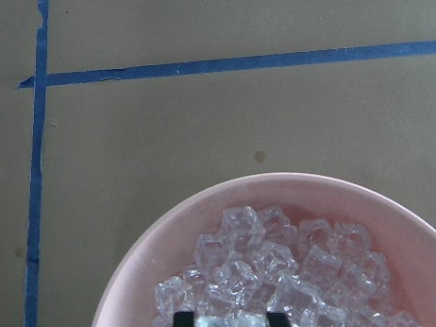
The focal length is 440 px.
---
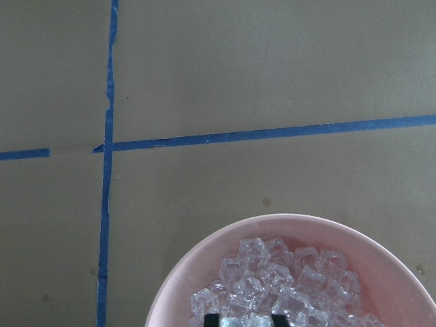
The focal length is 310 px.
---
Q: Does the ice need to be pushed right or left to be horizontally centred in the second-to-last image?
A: left
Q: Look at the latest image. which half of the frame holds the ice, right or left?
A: right
